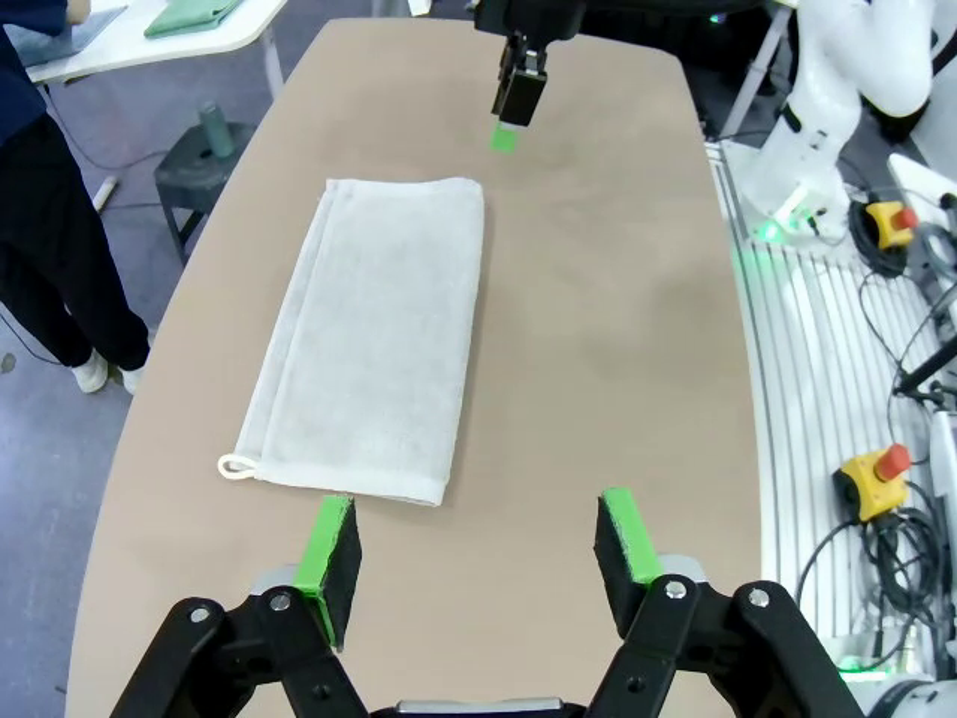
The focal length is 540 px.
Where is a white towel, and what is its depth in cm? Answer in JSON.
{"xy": [353, 412], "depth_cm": 46.1}
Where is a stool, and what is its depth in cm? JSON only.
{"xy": [190, 175], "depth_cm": 121.4}
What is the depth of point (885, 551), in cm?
52.0
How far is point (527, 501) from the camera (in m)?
0.436
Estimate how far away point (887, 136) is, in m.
2.133
